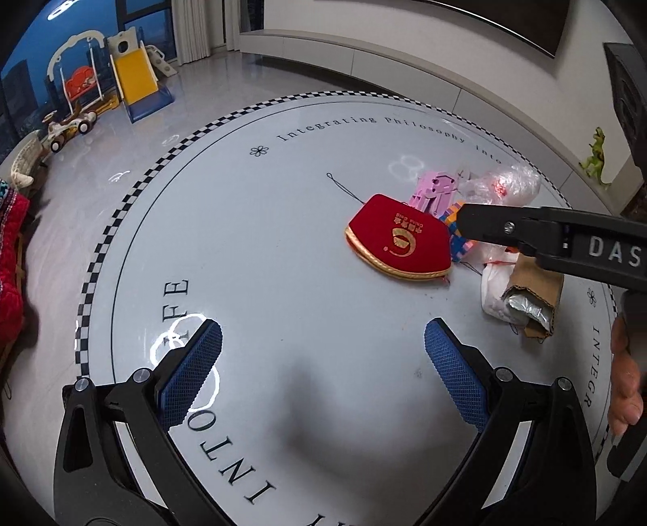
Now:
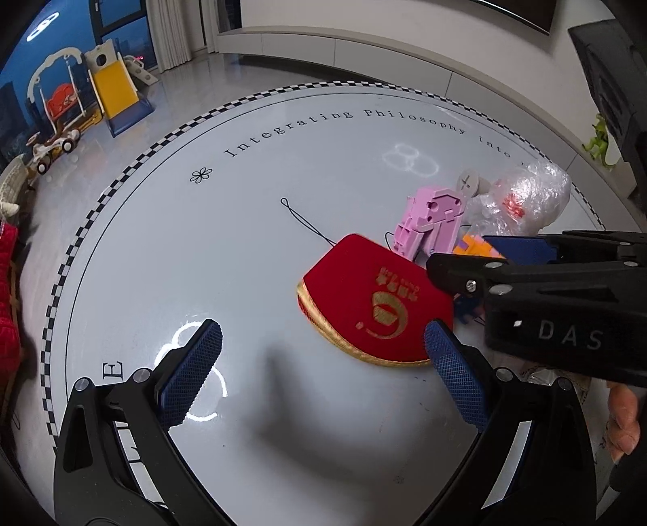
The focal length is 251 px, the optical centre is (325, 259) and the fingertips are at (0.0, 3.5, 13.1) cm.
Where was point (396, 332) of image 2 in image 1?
[409, 252]
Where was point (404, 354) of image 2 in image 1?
[416, 268]
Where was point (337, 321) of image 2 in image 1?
[371, 247]
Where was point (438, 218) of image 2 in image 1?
[439, 190]
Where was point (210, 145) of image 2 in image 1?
[260, 131]
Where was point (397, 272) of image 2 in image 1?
[407, 216]
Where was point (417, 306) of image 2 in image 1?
[421, 236]
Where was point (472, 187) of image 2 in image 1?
[465, 177]
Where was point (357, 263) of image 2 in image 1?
[381, 211]
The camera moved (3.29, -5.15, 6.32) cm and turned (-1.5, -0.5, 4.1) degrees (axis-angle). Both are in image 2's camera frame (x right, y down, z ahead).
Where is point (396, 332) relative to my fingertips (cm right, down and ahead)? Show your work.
Match in image 1: (409, 252)
Lens distortion: small
Without the rotation = (409, 252) rotated by (1.5, 0.5, -4.1) degrees = (411, 239)
Disparity in y = 239 - 332 = -93 px
Pixels from centre = 239 - 259 = -20 px
Depth = (focal length * move down - pixels from centre * move ahead) / disparity = (251 * (-5.15) - (-20) * 6.32) / (-93) = (-1292.65 - (-126.4)) / (-93) = -1166.25 / (-93) = 12.5 cm
Right of the camera ~ 3.8 cm
Down from the camera ~ 3.9 cm
Offset = (right, down, depth) - fingertips = (3.8, 3.9, 12.5) - (0.0, 3.5, 13.1) = (3.8, 0.4, -0.6) cm
Would closing now pinch that exact spot? maybe
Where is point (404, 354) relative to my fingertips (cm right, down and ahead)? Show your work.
Match in image 1: (416, 268)
Lens distortion: too large to triangulate
Depth by eye ~ 11.4 cm
Right of the camera ~ 4.0 cm
Down from the camera ~ 4.7 cm
Offset = (right, down, depth) - fingertips = (4.0, 4.7, 11.4) - (0.0, 3.5, 13.1) = (4.0, 1.2, -1.7) cm
Would closing now pinch that exact spot? maybe
